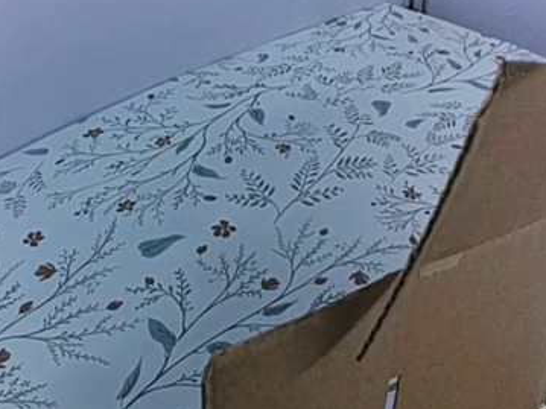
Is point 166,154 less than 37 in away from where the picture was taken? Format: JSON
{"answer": true}
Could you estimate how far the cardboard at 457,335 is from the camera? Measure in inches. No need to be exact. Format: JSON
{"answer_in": 6}
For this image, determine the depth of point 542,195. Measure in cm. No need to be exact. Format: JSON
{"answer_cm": 15}
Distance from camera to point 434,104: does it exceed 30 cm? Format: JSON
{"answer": true}
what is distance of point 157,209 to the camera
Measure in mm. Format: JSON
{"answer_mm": 377}
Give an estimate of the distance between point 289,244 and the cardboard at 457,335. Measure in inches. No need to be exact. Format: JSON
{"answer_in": 8}
